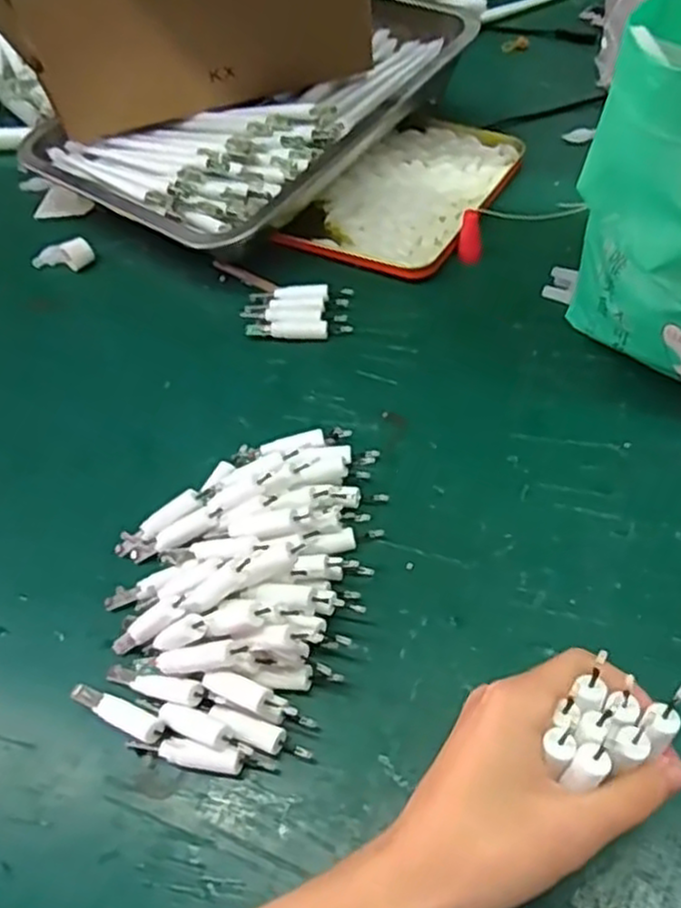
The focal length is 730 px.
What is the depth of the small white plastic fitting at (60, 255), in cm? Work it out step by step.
Edges: (34, 267), (93, 249)
Real span ≈ 5.0 cm
Span in pixels = √((93 - 34)² + (267 - 249)²) = 62 px
Depth = focal length × real span / span in pixels = 730 × 5.0 / 62 = 58.9 cm
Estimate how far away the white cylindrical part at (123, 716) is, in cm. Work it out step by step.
Edges: (71, 691), (163, 736)
Real span ≈ 5.2 cm
Span in pixels = √((163 - 71)² + (736 - 691)²) = 102 px
Depth = focal length × real span / span in pixels = 730 × 5.2 / 102 = 37.2 cm
